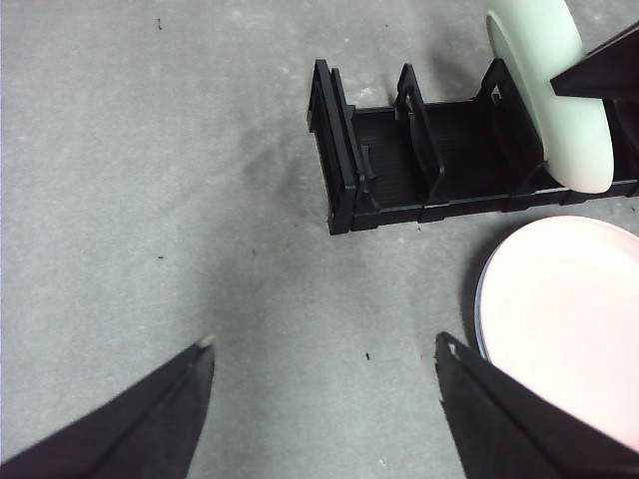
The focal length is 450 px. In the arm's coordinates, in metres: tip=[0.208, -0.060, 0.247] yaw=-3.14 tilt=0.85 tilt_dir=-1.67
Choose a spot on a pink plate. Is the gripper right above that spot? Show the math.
Pink plate: pixel (557, 304)
Going straight down, the gripper lands at: (295, 429)
Gap right in the image: about 0.217 m
Gap up in the image: about 0.099 m
Image right, in the arm's axes = (cos(yaw), sin(yaw)) = (cos(-3.14), sin(-3.14)) = (-1.000, -0.002)
Image up, in the arm's axes = (-sin(yaw), cos(yaw)) = (0.002, -1.000)
Move = gap right * image right + gap up * image up = 0.217 * (-1.000, -0.002) + 0.099 * (0.002, -1.000) = (-0.217, -0.099) m
Goal = tip + move = (0.208, -0.060) + (-0.217, -0.099) = (-0.009, -0.159) m
Distance to move = sqrt((-0.217)^2 + (-0.099)^2) = 0.239 m
Lined up (within 0.02 m)? 0.239 >= 0.02, so no
